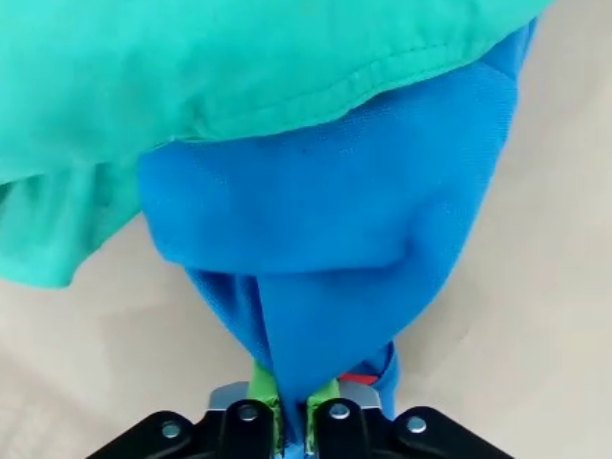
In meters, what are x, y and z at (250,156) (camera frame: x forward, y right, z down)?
(0.134, -0.015, -0.020)

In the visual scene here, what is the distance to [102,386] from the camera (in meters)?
0.214

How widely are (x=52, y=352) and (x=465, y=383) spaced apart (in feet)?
0.622

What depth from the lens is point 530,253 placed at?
0.655 ft

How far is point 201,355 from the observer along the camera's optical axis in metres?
0.210

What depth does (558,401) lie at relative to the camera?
0.723 feet

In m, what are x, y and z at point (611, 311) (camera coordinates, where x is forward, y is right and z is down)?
(0.208, 0.146, 0.041)

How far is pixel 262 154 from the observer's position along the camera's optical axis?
134 mm

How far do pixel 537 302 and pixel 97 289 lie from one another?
19.0 centimetres

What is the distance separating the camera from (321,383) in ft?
0.402

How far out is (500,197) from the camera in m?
0.193

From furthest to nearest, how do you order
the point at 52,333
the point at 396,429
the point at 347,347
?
the point at 52,333
the point at 347,347
the point at 396,429

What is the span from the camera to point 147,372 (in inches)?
8.34

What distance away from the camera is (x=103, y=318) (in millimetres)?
205

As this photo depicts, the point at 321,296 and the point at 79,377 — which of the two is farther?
the point at 79,377

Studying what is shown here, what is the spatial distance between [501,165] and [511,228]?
0.026 metres

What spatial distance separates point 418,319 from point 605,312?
0.312 ft

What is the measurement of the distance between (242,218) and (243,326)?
28mm

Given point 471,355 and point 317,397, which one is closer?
point 317,397

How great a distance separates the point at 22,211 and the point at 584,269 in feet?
0.748

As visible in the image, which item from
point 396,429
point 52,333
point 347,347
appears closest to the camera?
point 396,429

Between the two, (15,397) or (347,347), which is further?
(15,397)

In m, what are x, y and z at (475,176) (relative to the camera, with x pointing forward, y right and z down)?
(0.140, 0.049, -0.015)
